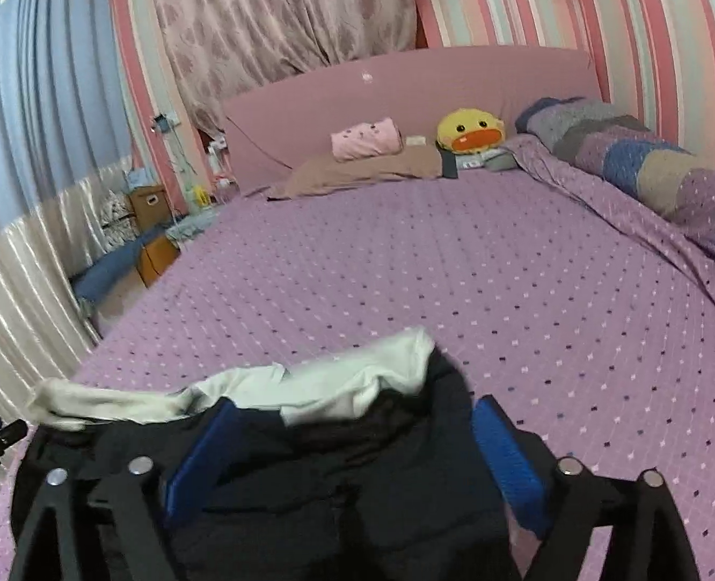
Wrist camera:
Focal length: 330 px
Question: the depth at the spot at (133, 307)?
Answer: ~77.1 centimeters

Question: the depth at the spot at (102, 358)?
Answer: ~59.2 centimeters

Question: the depth at the spot at (341, 122)?
Answer: ~139.1 centimeters

Question: the depth at the spot at (283, 129)?
Answer: ~145.2 centimeters

Question: the depth at the spot at (497, 244)?
Answer: ~64.4 centimeters

Question: the depth at the spot at (359, 21)?
Answer: ~121.2 centimeters

Question: Could you check if the spot at (583, 397) is closer to the camera than 15 centimeters?
Answer: No

Question: The spot at (102, 358) is how far from the spot at (583, 397)?
Answer: ~90.7 centimeters

